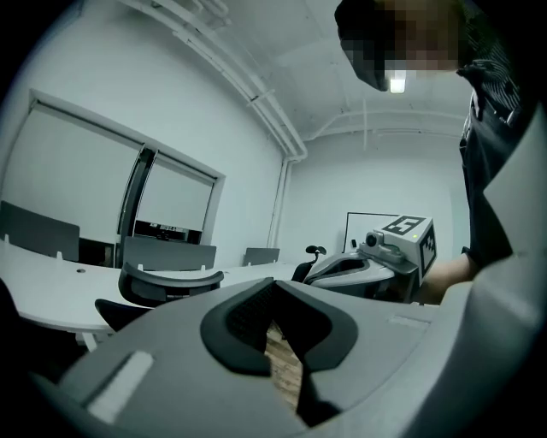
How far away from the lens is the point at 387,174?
172.9cm

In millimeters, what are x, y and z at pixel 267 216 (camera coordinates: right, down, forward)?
(-96, -5, 2169)

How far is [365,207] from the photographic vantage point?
1841 mm

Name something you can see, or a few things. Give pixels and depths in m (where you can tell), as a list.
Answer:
- black office chair [166, 284]: 0.246 m
- long white table [46, 296]

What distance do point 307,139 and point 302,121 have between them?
0.623 meters

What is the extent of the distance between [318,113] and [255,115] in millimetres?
1308

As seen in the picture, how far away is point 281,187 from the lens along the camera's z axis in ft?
7.879

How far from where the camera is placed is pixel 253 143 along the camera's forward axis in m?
1.753

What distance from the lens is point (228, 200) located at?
1481 millimetres

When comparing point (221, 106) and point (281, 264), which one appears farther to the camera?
point (281, 264)

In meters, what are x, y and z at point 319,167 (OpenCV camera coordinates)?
(0.902, -0.989, 2.377)

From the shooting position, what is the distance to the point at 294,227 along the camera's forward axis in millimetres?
2347

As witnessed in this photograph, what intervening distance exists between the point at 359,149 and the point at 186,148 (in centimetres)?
277.7

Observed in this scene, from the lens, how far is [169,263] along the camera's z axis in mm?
895

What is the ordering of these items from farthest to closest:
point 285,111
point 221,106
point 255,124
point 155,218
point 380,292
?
point 285,111 → point 255,124 → point 221,106 → point 155,218 → point 380,292

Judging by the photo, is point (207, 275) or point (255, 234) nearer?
point (207, 275)

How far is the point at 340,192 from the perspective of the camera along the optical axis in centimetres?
208.5

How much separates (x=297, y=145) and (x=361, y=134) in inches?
55.07
